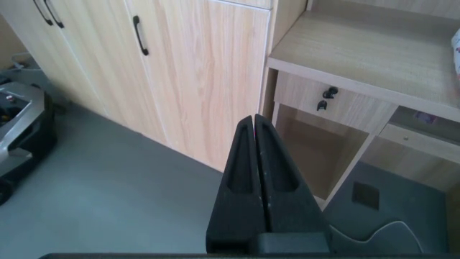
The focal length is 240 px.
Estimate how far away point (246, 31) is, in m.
0.522
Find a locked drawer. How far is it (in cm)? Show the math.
Position in the image: (360, 111)
Edge pixels: (276, 87), (387, 120)
Apparent size = √((387 − 276)² + (120 − 87)²) = 116 px
Physical size ≈ 25.4 cm
Distance = focal length × physical size ÷ apparent size = 240 × 25.4 ÷ 116 = 52.6 cm
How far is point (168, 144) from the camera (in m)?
1.004
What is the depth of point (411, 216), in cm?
90.7
